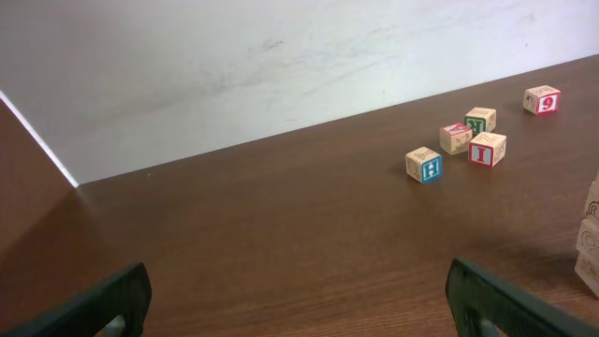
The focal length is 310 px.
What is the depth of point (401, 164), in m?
0.430
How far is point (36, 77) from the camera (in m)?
0.571
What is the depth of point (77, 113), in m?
0.607
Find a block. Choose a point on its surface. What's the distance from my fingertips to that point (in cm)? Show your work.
Where the fingertips would meet: pixel (297, 276), depth ≈ 9.5 cm
Block: pixel (423, 159), depth ≈ 37.3 cm
Forward = object depth - fingertip depth = 37.3 - 9.5 = 27.8 cm
Right of the fingertips ≈ 15.3 cm
Down from the fingertips ≈ -4.6 cm
Distance = √(forward² + right² + down²) = √(27.8² + 15.3² + (-4.6)²) = 32.1 cm
